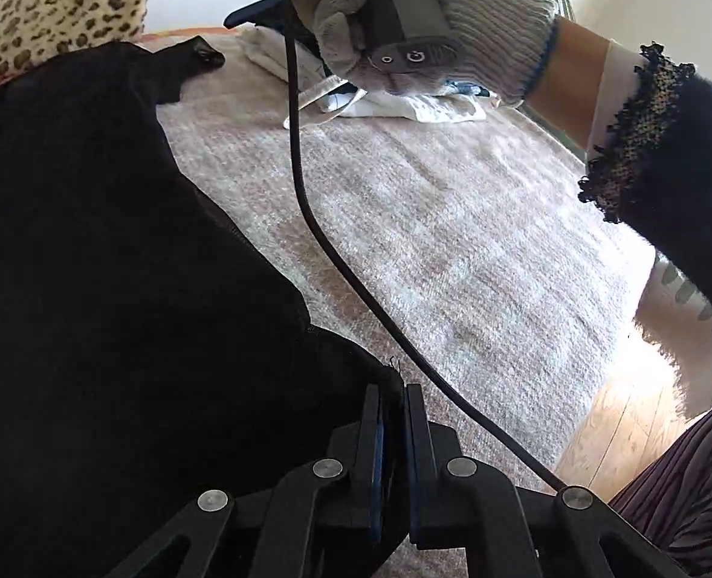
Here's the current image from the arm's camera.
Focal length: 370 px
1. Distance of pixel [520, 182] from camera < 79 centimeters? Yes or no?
yes
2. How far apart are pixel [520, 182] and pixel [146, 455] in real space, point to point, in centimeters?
It's about 36.9 centimeters.
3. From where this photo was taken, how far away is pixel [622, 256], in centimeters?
It's about 32.7 centimeters away.
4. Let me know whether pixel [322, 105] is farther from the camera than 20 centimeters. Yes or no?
yes
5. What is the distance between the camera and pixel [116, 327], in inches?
Roughly 5.0 inches.
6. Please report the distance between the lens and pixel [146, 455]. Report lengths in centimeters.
Its depth is about 10.5 centimeters.
